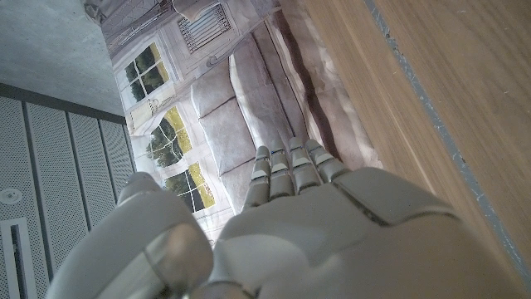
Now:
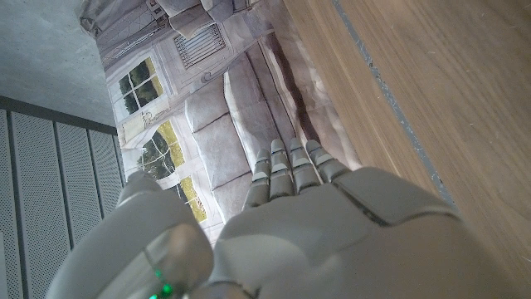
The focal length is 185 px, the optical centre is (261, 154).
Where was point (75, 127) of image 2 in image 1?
[86, 117]
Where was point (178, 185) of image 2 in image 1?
[187, 171]
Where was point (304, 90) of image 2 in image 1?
[313, 72]
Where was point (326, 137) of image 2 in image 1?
[336, 120]
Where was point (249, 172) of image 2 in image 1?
[256, 157]
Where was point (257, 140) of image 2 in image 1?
[264, 125]
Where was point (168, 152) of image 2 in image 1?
[175, 139]
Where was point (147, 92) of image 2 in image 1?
[153, 79]
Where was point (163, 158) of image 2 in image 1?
[171, 144]
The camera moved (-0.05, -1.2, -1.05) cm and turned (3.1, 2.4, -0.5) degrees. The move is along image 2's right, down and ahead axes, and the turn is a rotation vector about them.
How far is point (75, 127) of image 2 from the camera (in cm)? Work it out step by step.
In image 1: (86, 117)
Lens distortion: small
With the camera's turn undone = (86, 117) rotated by (-3.1, -2.4, 0.5) degrees = (73, 124)
Parallax in y = 124 - 127 = -3 px, too small to triangulate
Estimated depth ≈ 130.5 cm
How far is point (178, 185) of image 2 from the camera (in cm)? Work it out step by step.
In image 1: (187, 171)
Lens distortion: small
With the camera's turn undone = (187, 171) rotated by (-3.1, -2.4, 0.5) degrees = (177, 181)
Parallax in y = 181 - 185 = -4 px, too small to triangulate
Estimated depth ≈ 67.7 cm
